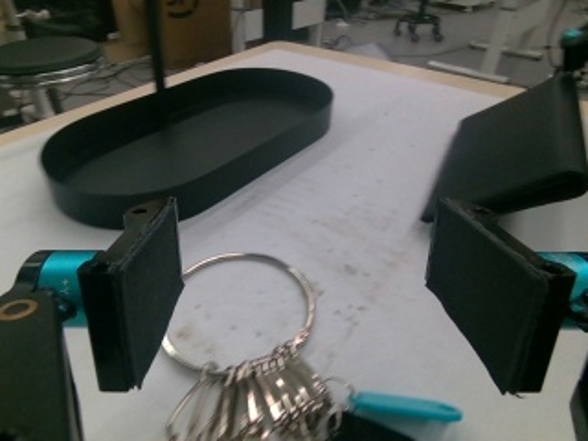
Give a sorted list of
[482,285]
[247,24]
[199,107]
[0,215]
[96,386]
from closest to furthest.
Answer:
[482,285] < [96,386] < [0,215] < [199,107] < [247,24]

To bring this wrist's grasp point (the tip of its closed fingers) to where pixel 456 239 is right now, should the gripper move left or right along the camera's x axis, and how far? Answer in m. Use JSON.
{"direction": "right", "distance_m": 0.036}

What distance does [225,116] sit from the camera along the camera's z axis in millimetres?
433

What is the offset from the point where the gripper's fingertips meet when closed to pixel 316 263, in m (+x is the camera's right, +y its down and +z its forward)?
(0.012, 0.020, 0.143)

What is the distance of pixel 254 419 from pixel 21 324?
128mm

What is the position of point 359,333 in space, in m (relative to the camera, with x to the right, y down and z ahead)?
(0.035, 0.060, 0.216)

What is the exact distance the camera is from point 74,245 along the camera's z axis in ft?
0.853

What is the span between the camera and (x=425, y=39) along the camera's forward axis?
324.0cm

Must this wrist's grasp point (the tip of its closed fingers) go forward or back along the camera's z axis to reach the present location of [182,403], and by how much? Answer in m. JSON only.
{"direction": "forward", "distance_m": 0.063}

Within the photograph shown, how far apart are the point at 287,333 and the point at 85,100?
7.539 feet

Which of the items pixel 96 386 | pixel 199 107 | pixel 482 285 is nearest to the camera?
pixel 482 285

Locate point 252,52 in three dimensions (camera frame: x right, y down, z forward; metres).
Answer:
(-0.072, -0.292, 0.688)

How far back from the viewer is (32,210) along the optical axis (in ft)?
0.945

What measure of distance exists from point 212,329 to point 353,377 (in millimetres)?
77

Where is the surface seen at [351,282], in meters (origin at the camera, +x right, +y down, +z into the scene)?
(0.035, 0.037, 0.245)

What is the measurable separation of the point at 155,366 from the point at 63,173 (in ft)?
0.695

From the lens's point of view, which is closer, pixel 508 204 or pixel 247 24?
pixel 508 204

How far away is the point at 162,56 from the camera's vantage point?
1.207ft

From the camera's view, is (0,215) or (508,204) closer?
(508,204)

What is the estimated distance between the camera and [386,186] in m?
0.332

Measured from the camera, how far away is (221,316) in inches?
8.65

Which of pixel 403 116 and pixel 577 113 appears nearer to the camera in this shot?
pixel 577 113

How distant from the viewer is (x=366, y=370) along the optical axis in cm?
19.8

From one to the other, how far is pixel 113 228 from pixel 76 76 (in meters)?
0.922

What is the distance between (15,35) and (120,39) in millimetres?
1116

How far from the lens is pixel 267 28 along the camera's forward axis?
1.394 m

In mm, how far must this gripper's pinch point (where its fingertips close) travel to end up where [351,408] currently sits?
95
